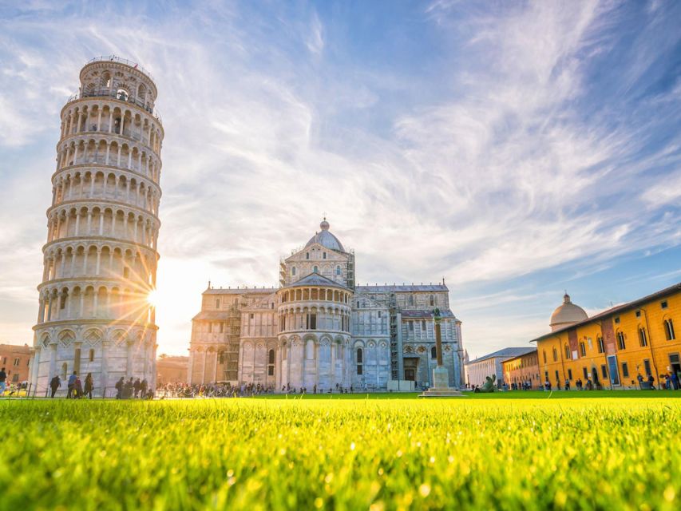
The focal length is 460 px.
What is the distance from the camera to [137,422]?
4348 mm

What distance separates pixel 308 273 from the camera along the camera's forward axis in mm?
61688

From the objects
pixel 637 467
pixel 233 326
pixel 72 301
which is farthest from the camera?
pixel 233 326

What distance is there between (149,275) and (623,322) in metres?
39.3

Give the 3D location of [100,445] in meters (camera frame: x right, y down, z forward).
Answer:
(-1.47, 1.16, 2.83)

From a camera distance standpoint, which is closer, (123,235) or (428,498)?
(428,498)

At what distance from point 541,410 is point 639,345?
35824 mm

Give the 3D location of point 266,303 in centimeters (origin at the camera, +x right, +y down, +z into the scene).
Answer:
(-976, 635, 6069)

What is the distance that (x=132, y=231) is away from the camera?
37.0 metres

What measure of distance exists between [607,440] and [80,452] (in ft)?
11.0

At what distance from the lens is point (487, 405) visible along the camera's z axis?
9.88 meters

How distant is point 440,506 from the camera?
1.65m

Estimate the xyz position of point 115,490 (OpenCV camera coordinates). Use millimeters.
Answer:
(-858, 896, 1759)

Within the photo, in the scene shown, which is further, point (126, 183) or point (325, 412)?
point (126, 183)

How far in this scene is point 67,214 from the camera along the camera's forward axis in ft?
117

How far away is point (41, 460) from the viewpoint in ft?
7.16

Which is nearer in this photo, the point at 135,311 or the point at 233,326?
the point at 135,311

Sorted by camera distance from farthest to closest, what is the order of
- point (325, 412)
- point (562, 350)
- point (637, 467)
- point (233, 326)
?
point (233, 326) > point (562, 350) > point (325, 412) > point (637, 467)

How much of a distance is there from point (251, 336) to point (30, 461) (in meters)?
58.4

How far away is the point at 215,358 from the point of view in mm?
63719

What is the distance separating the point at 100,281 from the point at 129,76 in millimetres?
18789

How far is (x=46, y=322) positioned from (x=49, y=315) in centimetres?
83

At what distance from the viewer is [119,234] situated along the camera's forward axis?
3622cm
